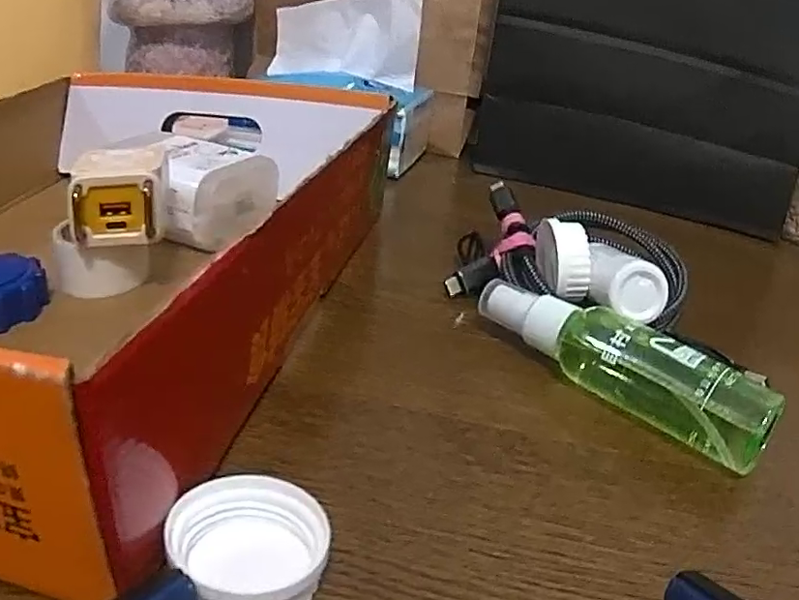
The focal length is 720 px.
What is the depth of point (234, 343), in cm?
20.1
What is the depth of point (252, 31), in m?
0.584
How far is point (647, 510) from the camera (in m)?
0.226
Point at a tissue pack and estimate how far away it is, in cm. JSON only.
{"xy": [359, 51], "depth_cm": 50.4}
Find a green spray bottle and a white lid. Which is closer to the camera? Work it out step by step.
Green spray bottle: pixel (637, 366), depth ≈ 25.1 cm
White lid: pixel (247, 547), depth ≈ 16.9 cm
Compare the depths: 16.9 < 25.1
Closer: white lid
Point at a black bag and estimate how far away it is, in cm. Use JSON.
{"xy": [662, 27], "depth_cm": 46.6}
